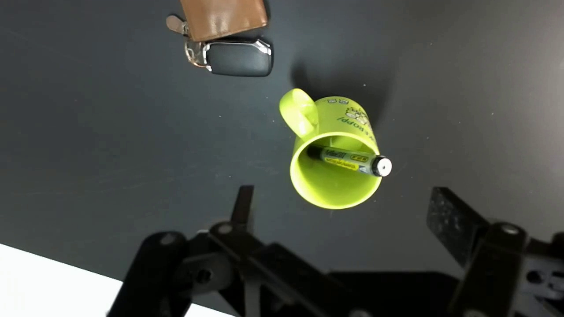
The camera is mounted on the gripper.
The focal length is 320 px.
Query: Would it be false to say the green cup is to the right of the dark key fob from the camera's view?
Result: No
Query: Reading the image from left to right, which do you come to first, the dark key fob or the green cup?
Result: The dark key fob
